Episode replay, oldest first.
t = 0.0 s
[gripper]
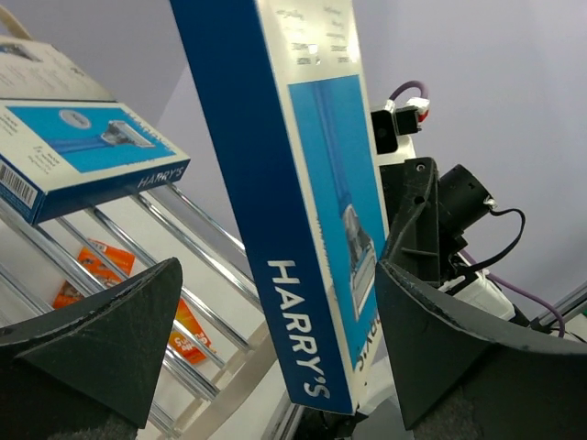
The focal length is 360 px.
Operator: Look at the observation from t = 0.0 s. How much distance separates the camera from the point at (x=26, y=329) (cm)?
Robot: About 7.6 cm
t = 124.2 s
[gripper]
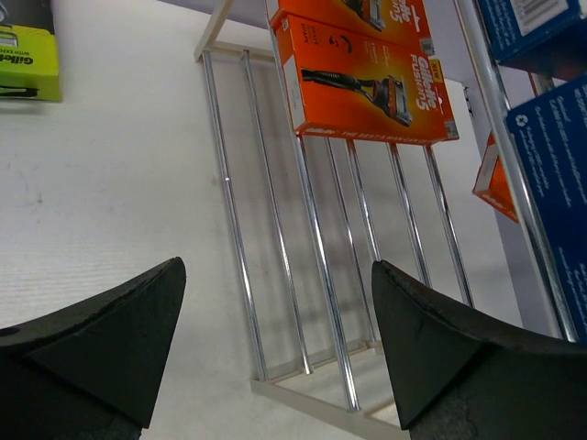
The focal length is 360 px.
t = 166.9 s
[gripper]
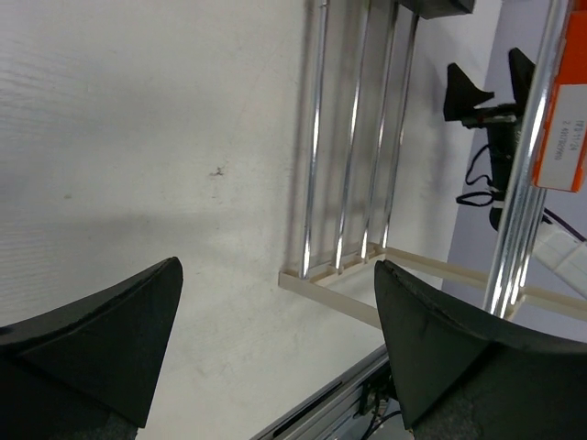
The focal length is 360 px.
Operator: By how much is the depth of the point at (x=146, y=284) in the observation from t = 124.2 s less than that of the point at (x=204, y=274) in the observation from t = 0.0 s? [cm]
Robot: 77.5 cm
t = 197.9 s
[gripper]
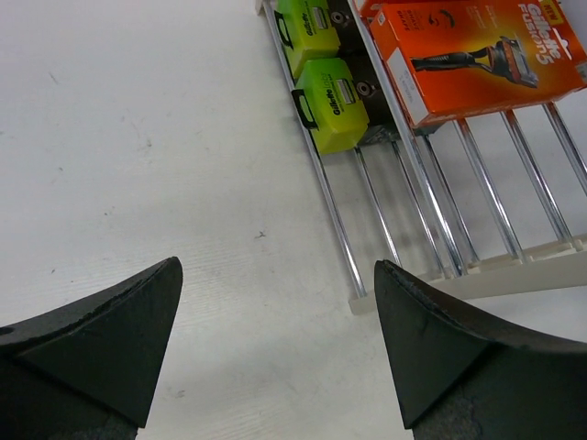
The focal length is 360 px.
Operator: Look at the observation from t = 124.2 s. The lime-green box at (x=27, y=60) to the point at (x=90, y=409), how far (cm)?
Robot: About 38.6 cm
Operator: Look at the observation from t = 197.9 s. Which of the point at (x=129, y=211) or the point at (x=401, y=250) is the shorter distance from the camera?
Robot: The point at (x=129, y=211)
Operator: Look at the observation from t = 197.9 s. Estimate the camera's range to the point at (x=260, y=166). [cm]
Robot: About 45.4 cm
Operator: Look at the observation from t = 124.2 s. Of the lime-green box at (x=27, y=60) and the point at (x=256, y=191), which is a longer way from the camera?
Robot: The point at (x=256, y=191)
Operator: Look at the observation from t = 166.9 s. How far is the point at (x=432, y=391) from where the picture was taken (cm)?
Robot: About 8.9 cm
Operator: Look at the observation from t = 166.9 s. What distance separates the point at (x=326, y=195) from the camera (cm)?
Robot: About 40.3 cm
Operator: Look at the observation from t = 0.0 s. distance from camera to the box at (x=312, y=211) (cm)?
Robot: About 14.3 cm
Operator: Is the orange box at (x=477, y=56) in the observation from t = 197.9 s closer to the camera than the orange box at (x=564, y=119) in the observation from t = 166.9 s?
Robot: No
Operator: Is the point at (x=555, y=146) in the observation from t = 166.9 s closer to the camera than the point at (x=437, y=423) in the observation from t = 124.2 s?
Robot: No
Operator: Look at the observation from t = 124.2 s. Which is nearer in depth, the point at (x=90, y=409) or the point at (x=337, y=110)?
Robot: The point at (x=90, y=409)
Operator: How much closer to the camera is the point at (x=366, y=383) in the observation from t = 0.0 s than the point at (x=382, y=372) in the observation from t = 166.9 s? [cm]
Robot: 47.3 cm
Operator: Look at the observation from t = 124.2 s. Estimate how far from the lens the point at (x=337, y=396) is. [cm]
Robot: About 48.6 cm
